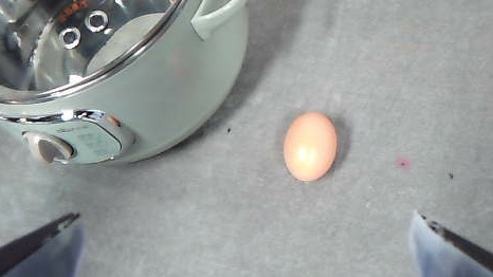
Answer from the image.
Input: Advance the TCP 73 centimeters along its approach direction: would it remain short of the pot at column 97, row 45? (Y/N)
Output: N
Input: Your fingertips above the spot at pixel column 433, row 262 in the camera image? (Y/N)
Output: Y
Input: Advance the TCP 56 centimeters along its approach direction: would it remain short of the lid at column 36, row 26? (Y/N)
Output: N
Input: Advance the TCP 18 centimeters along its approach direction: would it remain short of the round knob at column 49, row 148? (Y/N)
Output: Y
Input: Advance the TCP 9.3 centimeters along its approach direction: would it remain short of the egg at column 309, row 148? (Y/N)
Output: Y
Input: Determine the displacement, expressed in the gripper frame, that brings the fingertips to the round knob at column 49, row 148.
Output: 164 millimeters to the left, 75 millimeters down, 232 millimeters forward
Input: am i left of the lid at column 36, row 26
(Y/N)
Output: N
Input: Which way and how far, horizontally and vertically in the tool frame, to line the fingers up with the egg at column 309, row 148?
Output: 41 millimeters to the right, 75 millimeters down
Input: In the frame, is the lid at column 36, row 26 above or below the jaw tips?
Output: above
